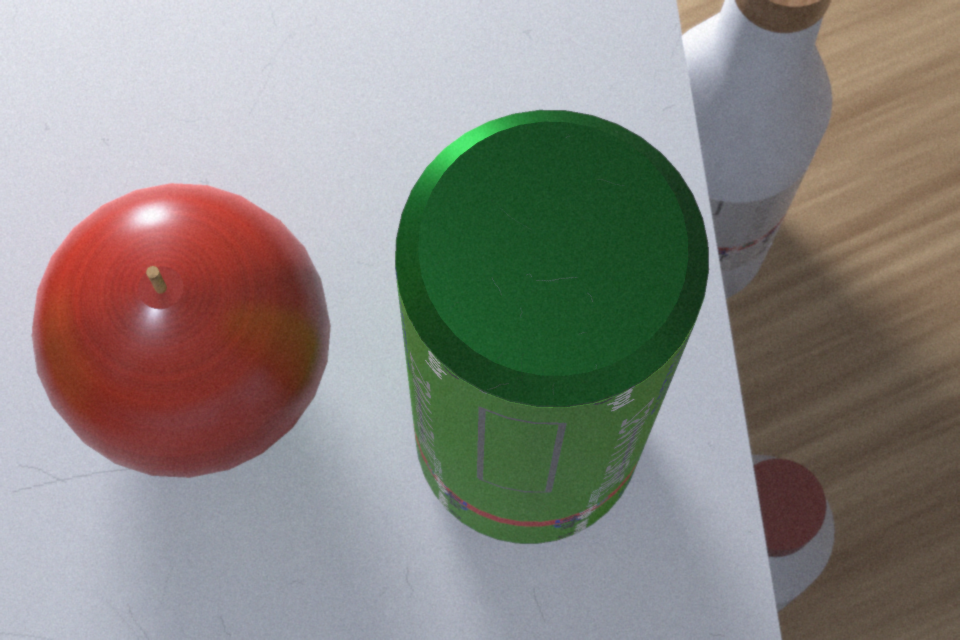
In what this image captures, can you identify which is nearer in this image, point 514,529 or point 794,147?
point 514,529

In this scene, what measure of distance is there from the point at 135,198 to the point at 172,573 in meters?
0.089

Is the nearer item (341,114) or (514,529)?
(514,529)

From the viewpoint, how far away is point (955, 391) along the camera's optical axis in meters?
0.716

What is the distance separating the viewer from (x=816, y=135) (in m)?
0.594

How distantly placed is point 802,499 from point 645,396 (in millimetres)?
277

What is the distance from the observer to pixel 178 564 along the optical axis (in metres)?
0.414

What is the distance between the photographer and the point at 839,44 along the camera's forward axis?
0.761 metres

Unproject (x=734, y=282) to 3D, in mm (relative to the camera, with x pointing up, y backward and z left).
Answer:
(15, -708, -101)

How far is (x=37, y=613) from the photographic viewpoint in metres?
0.410

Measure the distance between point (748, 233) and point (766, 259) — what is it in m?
0.085

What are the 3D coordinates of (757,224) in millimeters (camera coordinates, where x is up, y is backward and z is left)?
(35, -643, -100)

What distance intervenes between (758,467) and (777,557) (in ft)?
0.105

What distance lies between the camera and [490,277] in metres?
0.294

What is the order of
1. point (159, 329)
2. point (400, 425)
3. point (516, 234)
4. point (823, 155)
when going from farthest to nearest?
point (823, 155) → point (400, 425) → point (159, 329) → point (516, 234)

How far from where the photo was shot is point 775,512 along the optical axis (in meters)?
0.570

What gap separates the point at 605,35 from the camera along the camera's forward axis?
1.494ft
